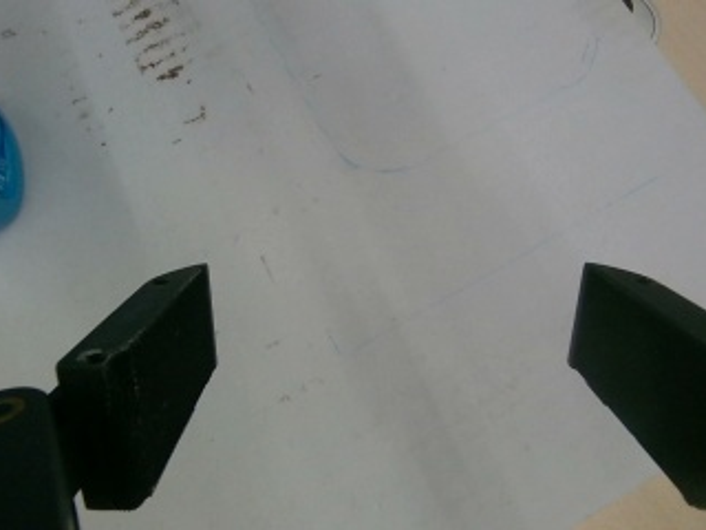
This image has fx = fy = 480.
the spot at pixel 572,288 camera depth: 25.4 centimeters
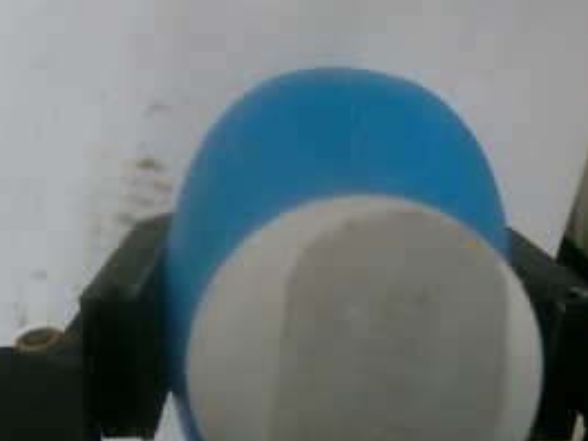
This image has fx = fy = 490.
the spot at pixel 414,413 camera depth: 6.1 centimeters
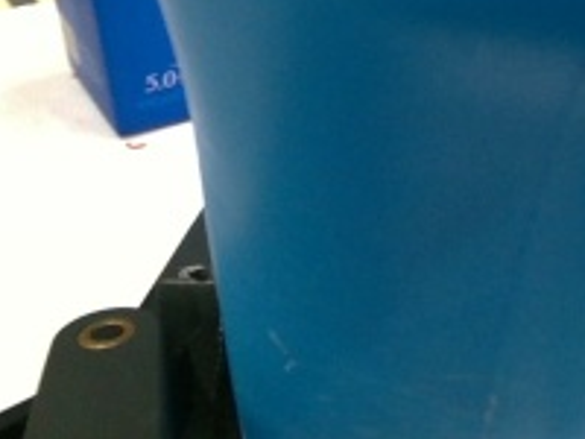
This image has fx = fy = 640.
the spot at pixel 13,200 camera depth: 32.6 centimeters
